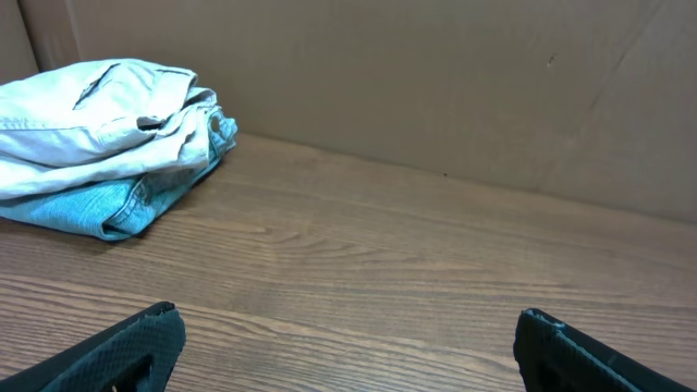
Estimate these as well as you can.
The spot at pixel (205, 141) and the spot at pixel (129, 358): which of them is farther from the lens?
the spot at pixel (205, 141)
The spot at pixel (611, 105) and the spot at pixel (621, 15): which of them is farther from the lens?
the spot at pixel (611, 105)
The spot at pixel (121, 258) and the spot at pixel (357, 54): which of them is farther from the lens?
the spot at pixel (357, 54)
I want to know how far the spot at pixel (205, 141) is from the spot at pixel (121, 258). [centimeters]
around 15.0 cm
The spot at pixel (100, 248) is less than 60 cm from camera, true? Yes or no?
yes
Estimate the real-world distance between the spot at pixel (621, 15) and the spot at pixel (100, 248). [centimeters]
around 68.4 cm
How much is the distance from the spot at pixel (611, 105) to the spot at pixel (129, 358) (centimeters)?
around 68.0 cm
